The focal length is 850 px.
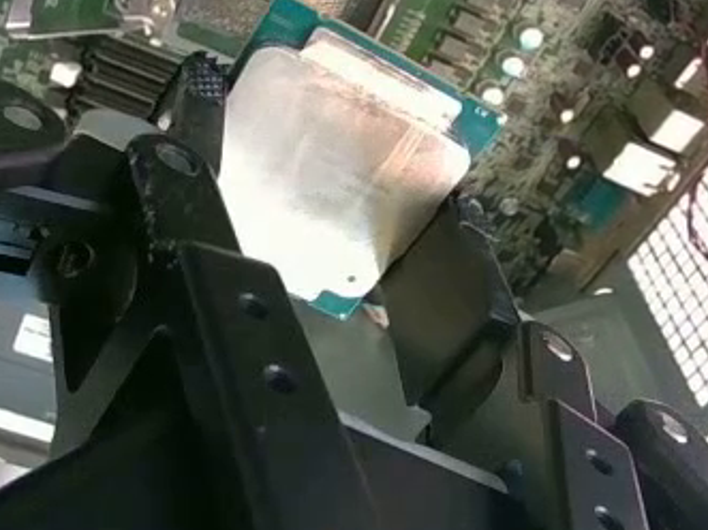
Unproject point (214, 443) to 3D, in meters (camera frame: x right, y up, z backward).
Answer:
(-0.012, -0.015, -0.072)

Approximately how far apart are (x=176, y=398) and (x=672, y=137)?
10.93 inches

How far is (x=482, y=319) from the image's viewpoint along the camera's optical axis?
126 mm

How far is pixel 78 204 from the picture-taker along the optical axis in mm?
100

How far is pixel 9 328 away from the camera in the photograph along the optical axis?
24.8cm

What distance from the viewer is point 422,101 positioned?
0.14 metres

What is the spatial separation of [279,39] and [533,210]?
0.24 metres

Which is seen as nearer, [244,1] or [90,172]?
[90,172]

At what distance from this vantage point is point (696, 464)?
4.41 inches

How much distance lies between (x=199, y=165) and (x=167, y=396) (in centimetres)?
3.8

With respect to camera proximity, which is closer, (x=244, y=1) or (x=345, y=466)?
(x=345, y=466)

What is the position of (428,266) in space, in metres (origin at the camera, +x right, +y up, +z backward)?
(0.013, 0.000, -0.148)

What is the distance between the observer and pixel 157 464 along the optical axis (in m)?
0.07

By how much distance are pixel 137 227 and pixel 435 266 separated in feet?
0.20

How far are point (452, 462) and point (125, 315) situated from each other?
4.0cm

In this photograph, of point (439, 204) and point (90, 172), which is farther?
point (439, 204)

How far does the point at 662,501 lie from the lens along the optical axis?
0.362 feet

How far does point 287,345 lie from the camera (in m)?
0.08

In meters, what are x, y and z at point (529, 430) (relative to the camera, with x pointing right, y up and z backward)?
(0.020, -0.019, -0.101)

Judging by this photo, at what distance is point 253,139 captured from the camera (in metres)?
0.14

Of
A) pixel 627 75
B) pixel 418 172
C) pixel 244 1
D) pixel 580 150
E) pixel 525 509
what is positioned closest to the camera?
pixel 525 509

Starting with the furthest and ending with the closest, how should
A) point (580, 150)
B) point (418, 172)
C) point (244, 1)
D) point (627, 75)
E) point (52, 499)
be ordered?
point (580, 150) > point (627, 75) > point (244, 1) > point (418, 172) > point (52, 499)

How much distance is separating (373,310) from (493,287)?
0.21 m
